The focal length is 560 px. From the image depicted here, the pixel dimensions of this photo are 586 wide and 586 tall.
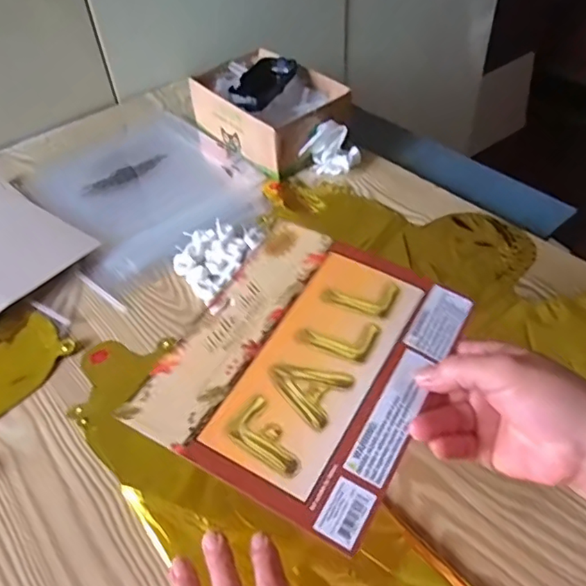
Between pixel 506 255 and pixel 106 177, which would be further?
pixel 106 177

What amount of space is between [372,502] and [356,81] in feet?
4.951

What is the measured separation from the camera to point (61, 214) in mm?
632

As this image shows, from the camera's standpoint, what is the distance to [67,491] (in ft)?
1.351

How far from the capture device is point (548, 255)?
0.549 m

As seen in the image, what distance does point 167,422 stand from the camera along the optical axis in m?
0.332

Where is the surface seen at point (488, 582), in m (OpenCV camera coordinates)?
(0.124, 0.184, 0.352)

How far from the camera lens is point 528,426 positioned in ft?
1.010

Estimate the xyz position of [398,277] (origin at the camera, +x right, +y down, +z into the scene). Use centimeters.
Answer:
(7.6, -1.1, 39.8)

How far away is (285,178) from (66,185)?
0.890ft

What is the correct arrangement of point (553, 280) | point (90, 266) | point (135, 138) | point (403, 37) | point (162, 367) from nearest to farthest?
1. point (162, 367)
2. point (553, 280)
3. point (90, 266)
4. point (135, 138)
5. point (403, 37)

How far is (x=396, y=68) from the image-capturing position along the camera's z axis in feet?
5.227

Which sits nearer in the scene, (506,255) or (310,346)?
(310,346)

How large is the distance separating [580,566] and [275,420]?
220 millimetres

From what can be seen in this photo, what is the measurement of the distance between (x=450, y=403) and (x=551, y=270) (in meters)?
0.258

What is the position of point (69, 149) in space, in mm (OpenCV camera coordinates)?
(-305, -196, 759)

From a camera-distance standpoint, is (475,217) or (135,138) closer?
(475,217)

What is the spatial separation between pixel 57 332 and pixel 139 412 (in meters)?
0.223

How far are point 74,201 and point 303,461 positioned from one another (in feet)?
1.558

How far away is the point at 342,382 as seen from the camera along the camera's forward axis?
1.122ft

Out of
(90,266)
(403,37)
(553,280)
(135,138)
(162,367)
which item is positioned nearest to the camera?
(162,367)

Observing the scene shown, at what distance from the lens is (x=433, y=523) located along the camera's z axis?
0.380 metres

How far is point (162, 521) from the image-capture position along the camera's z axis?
1.276 ft
